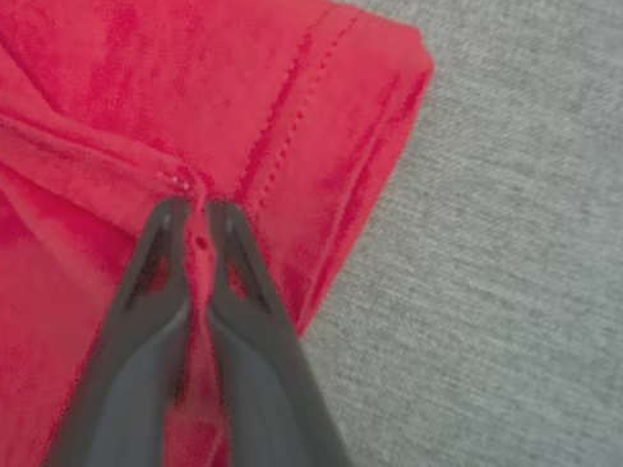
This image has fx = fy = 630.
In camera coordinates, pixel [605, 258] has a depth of 14 cm.
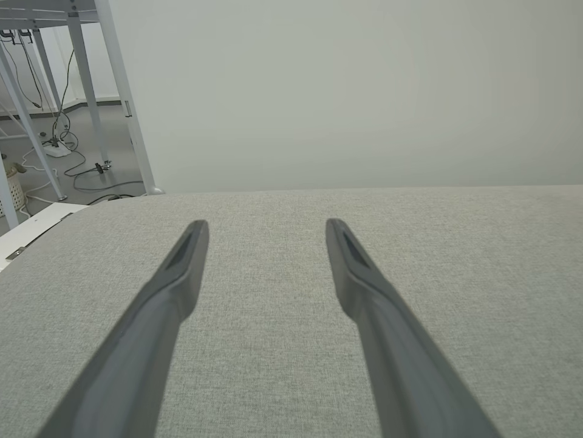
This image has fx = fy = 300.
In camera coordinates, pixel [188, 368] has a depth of 21 cm.
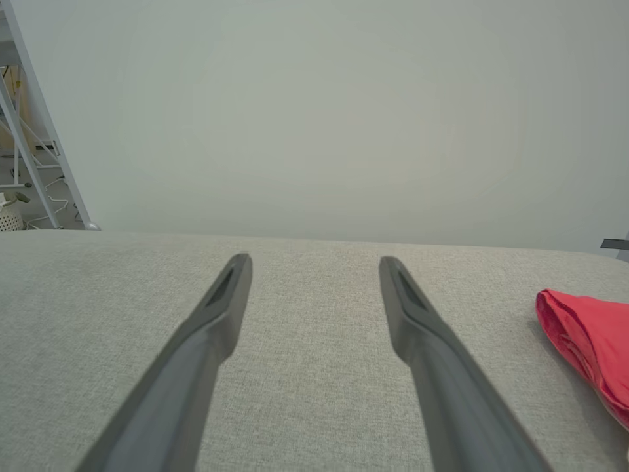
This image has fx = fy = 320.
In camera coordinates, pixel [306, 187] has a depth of 64 cm.
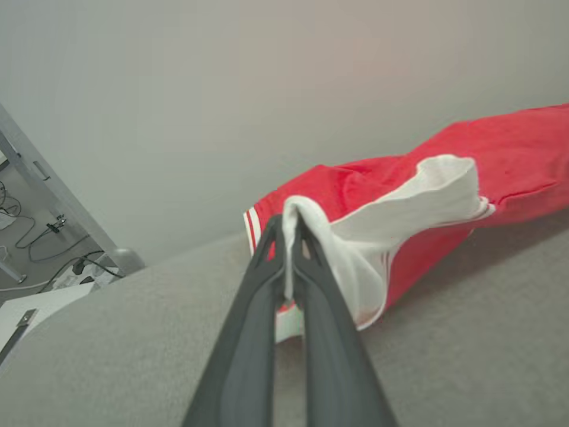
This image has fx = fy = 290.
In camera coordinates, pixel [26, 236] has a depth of 129 cm.
